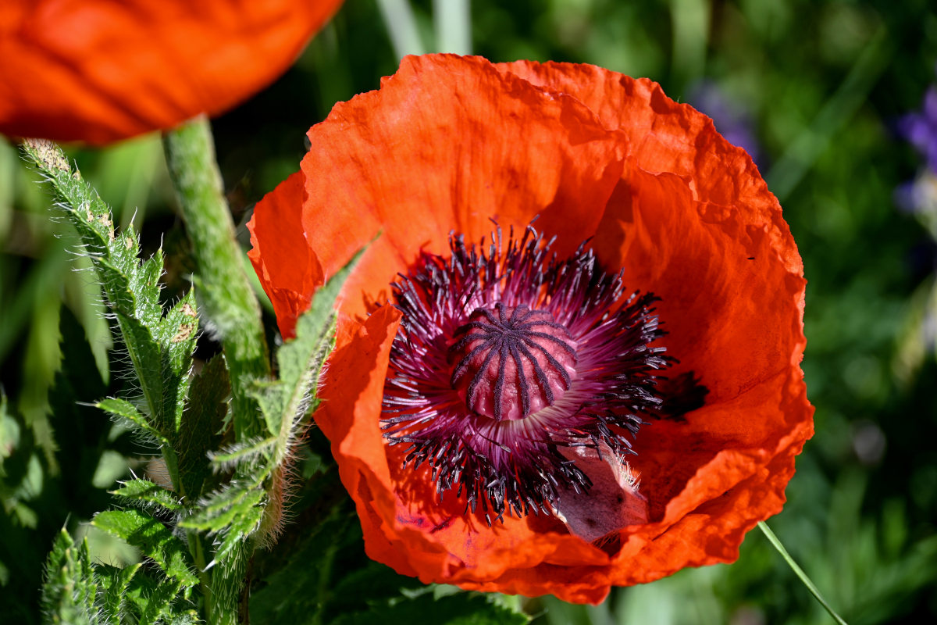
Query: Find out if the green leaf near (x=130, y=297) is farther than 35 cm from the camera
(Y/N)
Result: N.
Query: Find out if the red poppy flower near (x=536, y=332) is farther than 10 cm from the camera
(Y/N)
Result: Y.
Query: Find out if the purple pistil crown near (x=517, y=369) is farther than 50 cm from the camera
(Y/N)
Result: N.
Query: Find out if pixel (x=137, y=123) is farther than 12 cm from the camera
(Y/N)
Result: Y.
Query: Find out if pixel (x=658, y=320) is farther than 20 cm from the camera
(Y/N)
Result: Y.
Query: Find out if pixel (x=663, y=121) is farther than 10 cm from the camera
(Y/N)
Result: Y.
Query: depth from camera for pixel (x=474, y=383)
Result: Around 29 cm.
